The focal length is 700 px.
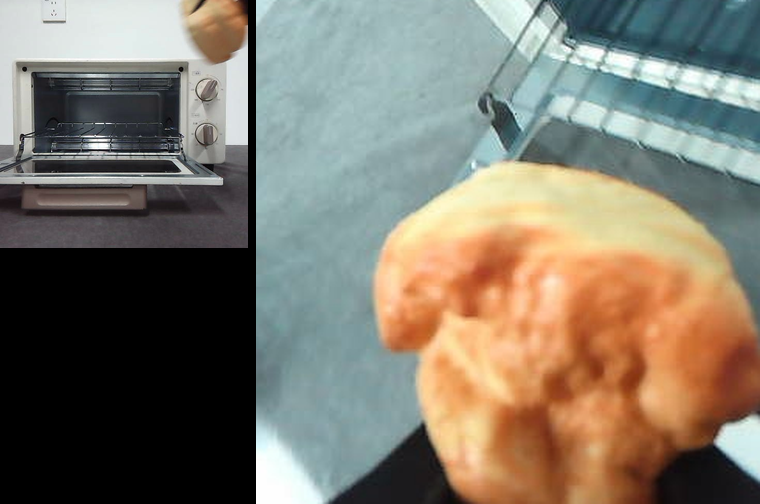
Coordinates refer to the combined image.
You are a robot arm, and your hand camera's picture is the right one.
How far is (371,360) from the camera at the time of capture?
455 millimetres

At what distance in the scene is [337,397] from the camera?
0.459 m

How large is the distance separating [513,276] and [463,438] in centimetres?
1.9

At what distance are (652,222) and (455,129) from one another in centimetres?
43.2

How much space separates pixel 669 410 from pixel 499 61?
46.8 centimetres

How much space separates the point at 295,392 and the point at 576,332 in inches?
17.34

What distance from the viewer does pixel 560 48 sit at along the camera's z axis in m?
0.416

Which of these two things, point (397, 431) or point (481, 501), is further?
point (397, 431)

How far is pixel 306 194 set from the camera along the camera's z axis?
0.585 meters

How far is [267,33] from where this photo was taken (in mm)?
770

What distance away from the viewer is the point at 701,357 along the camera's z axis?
0.252 feet

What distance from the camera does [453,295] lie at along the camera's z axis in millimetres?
82

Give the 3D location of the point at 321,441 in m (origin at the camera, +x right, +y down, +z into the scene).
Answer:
(-0.115, 0.117, 0.449)

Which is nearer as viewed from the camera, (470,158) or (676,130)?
(676,130)

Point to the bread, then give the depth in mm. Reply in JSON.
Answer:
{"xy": [571, 356], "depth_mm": 78}

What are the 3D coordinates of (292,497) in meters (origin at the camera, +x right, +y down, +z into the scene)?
(-0.130, 0.148, 0.441)

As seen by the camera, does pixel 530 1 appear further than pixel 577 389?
Yes

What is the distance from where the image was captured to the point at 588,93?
1.339 ft
